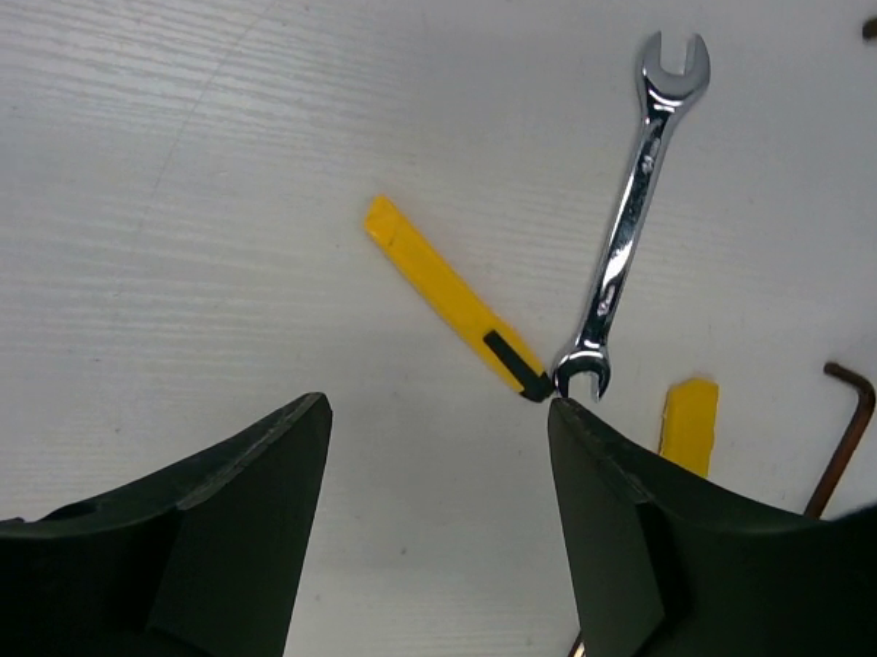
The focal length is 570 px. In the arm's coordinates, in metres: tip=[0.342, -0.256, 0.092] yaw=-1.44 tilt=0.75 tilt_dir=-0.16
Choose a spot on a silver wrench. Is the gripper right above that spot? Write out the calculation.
Silver wrench: pixel (631, 225)
Spot straight below the gripper: (398, 356)
Gap right in the picture ≈ 0.092 m
Gap up in the picture ≈ 0.049 m
Picture right, in the arm's axes = (cos(yaw), sin(yaw)) = (cos(-1.44), sin(-1.44)) = (0.130, -0.991)
Picture up, in the arm's axes = (-sin(yaw), cos(yaw)) = (0.991, 0.130)
Move = gap right · picture right + gap up · picture up = 0.092 · (0.130, -0.991) + 0.049 · (0.991, 0.130) = (0.061, -0.085) m
Target = tip + move = (0.342, -0.256) + (0.061, -0.085) = (0.403, -0.341) m
Length of the move = √(0.061² + (-0.085)²) = 0.105 m
Lined up (within 0.02 m)? 0.105 ≥ 0.02, so no
